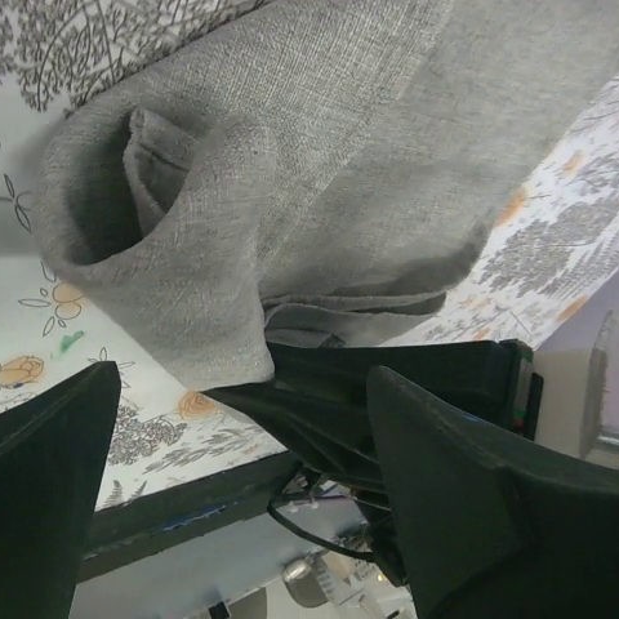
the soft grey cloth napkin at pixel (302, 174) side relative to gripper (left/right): right
